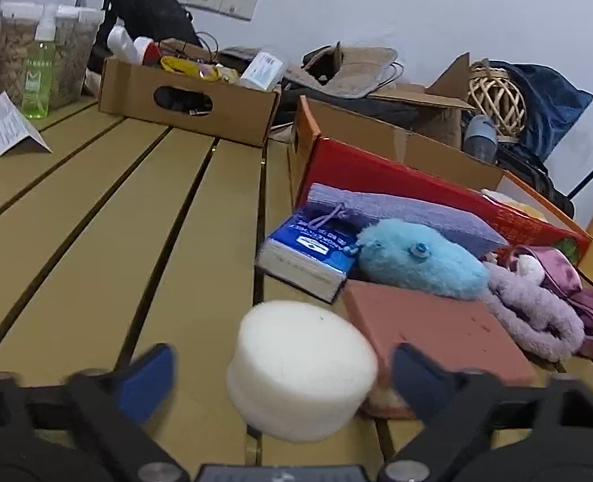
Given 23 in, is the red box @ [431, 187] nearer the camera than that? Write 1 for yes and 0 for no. 1
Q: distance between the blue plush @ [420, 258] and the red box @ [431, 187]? about 5.2 in
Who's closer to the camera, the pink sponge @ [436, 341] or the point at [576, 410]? the point at [576, 410]
